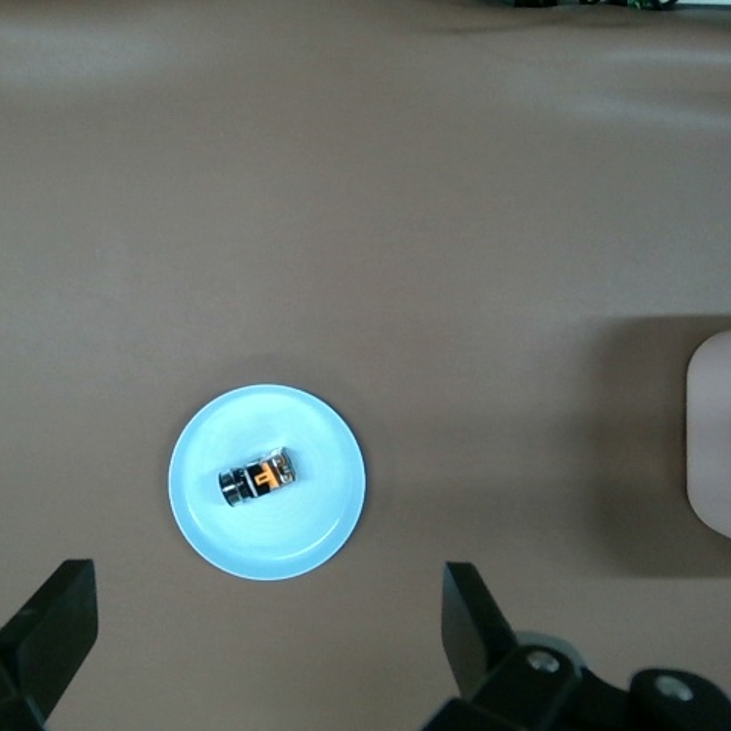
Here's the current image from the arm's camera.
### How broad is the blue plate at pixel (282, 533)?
Around 0.185 meters, I'd say.

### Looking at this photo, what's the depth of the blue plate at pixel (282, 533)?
It's roughly 0.573 meters from the lens.

